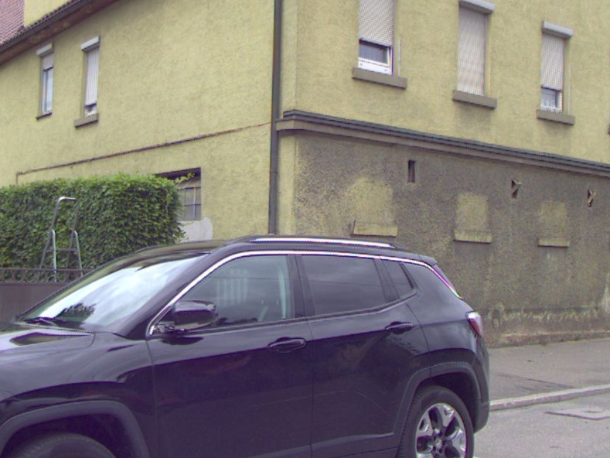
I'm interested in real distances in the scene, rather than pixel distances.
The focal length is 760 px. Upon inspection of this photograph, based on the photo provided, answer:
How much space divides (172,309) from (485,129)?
32.1ft

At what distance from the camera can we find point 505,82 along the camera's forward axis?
42.8 feet

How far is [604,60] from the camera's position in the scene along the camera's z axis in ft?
50.0

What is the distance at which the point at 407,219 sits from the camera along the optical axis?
450 inches

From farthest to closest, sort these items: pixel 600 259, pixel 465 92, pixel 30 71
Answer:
pixel 30 71 > pixel 600 259 > pixel 465 92

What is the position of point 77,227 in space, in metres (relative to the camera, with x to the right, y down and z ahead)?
(-2.77, -0.02, 8.99)

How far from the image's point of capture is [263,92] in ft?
33.5

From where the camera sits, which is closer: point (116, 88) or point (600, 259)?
point (116, 88)

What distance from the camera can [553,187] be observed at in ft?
45.8

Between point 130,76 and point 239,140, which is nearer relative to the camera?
point 239,140

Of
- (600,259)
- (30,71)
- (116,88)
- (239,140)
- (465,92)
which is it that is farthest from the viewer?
(30,71)

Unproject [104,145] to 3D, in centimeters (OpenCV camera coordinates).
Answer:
(-363, -147, 1345)

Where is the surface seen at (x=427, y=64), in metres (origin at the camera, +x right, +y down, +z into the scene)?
(1.75, -2.34, 11.74)

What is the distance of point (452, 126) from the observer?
12151 mm

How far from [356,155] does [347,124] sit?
0.46m

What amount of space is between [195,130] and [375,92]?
2.62 m

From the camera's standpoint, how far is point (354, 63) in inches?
421

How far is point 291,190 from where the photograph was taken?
9855 mm

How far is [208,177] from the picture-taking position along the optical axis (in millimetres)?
11023

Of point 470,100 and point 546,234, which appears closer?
point 470,100

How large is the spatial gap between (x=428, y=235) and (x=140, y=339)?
8503 mm

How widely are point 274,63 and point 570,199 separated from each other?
6.80m

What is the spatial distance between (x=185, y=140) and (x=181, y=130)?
189 millimetres
